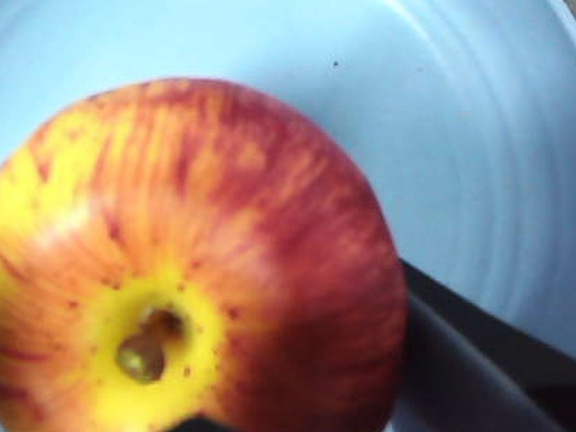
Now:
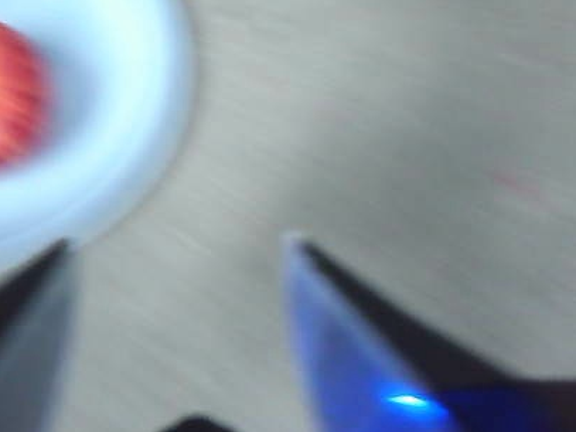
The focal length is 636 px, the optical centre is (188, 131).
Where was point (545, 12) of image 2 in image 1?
out of view
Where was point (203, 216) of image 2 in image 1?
out of view
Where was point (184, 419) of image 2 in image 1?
out of view
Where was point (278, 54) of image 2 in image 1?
out of view
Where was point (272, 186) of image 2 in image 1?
out of view
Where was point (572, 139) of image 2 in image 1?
out of view
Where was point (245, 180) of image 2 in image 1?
out of view
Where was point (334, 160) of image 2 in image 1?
out of view
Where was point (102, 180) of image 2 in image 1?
hidden
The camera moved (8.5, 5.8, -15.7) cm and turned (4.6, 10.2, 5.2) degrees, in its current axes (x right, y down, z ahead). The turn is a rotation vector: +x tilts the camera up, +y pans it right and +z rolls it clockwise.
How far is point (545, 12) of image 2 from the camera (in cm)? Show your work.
Match in image 1: out of view, so can't triangulate
Depth ≈ 37.7 cm
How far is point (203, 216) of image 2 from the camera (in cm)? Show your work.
Match in image 1: out of view, so can't triangulate
Depth ≈ 32.5 cm
